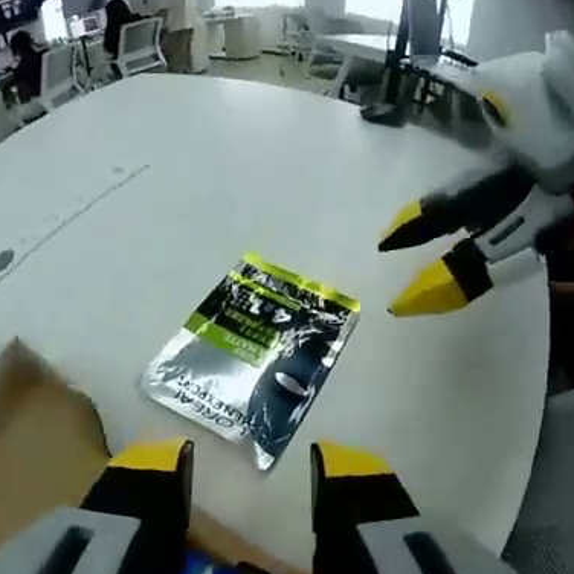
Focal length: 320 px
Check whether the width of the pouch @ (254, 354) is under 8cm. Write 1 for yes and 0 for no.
0
